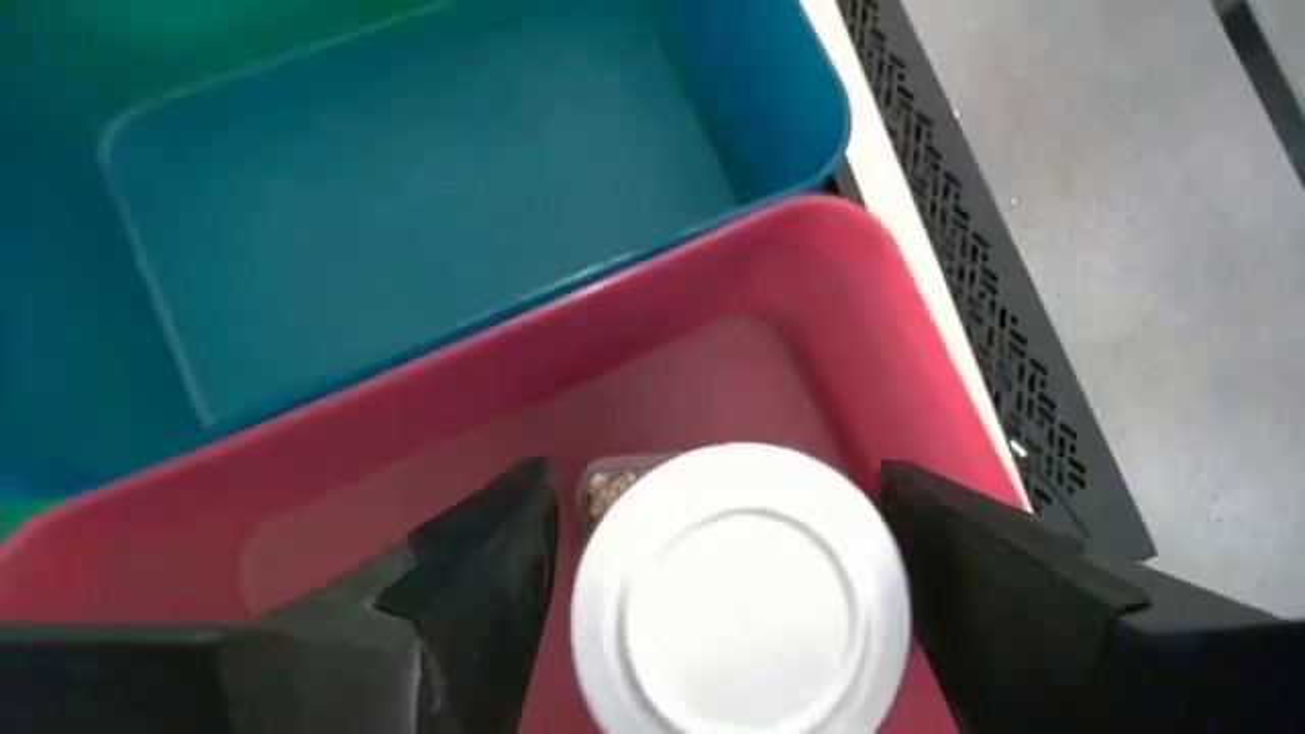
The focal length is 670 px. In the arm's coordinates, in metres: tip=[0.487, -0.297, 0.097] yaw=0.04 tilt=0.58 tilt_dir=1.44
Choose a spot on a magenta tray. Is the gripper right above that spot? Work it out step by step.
Magenta tray: pixel (673, 378)
Spot straight below the gripper: (726, 482)
Offset right in the picture ~ 0.001 m
Offset up in the picture ~ 0.034 m
Picture right, in the arm's axes = (cos(yaw), sin(yaw)) = (cos(0.04), sin(0.04)) = (0.999, 0.040)
Picture up, in the arm's axes = (-sin(yaw), cos(yaw)) = (-0.040, 0.999)
Move = offset right * picture right + offset up * picture up = 0.001 * (0.999, 0.040) + 0.034 * (-0.040, 0.999) = (0.000, 0.034) m
Goal = tip + move = (0.487, -0.297) + (0.000, 0.034) = (0.487, -0.263) m
Length of the move = sqrt(0.000**2 + 0.034**2) = 0.034 m
Lined up (within 0.02 m)? 0.034 >= 0.02, so no
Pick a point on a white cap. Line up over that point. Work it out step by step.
White cap: pixel (614, 614)
Spot straight below the gripper: (726, 482)
Offset right in the picture ~ -0.019 m
Offset up in the picture ~ -0.017 m
Picture right, in the arm's axes = (cos(yaw), sin(yaw)) = (cos(0.04), sin(0.04)) = (0.999, 0.040)
Picture up, in the arm's axes = (-sin(yaw), cos(yaw)) = (-0.040, 0.999)
Move = offset right * picture right + offset up * picture up = -0.019 * (0.999, 0.040) + (-0.017) * (-0.040, 0.999) = (-0.018, -0.018) m
Goal = tip + move = (0.487, -0.297) + (-0.018, -0.018) = (0.469, -0.315) m
Length of the move = sqrt((-0.018)**2 + (-0.018)**2) = 0.025 m
Lined up to begin with (within 0.02 m)? 0.025 >= 0.02, so no
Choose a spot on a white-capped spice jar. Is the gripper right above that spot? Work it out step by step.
White-capped spice jar: pixel (739, 594)
Spot straight below the gripper: (726, 482)
Offset right in the picture ~ -0.004 m
Offset up in the picture ~ -0.015 m
Picture right, in the arm's axes = (cos(yaw), sin(yaw)) = (cos(0.04), sin(0.04)) = (0.999, 0.040)
Picture up, in the arm's axes = (-sin(yaw), cos(yaw)) = (-0.040, 0.999)
Move = offset right * picture right + offset up * picture up = -0.004 * (0.999, 0.040) + (-0.015) * (-0.040, 0.999) = (-0.003, -0.015) m
Goal = tip + move = (0.487, -0.297) + (-0.003, -0.015) = (0.484, -0.312) m
Length of the move = sqrt((-0.003)**2 + (-0.015)**2) = 0.015 m
Lined up (within 0.02 m)? 0.015 < 0.02, so yes
